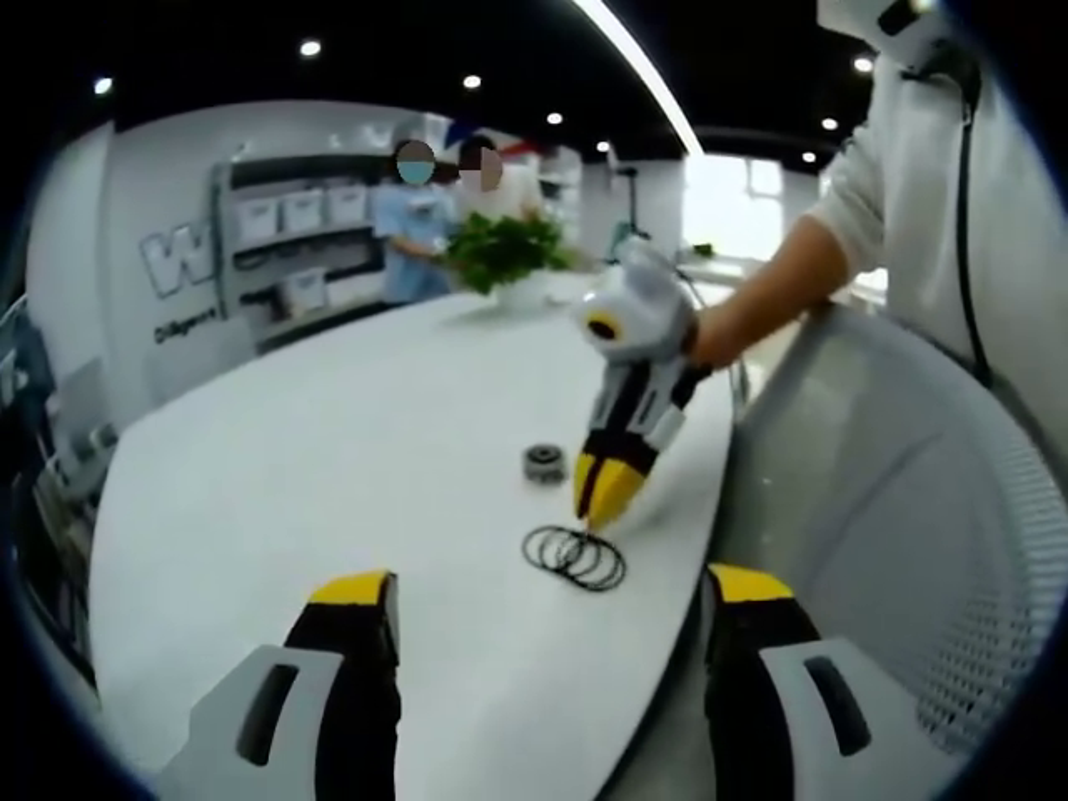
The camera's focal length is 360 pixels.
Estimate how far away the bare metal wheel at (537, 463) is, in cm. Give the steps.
Physical size: about 3.8 cm
Opposite edges: (523, 463), (564, 463)
Apparent size = 564 - 523 = 41 px
Distance from the camera = focal length * physical size / apparent size = 360 * 3.8 / 41 = 33.4 cm
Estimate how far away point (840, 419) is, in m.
0.206
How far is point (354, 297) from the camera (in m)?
2.258
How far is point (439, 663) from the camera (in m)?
0.161
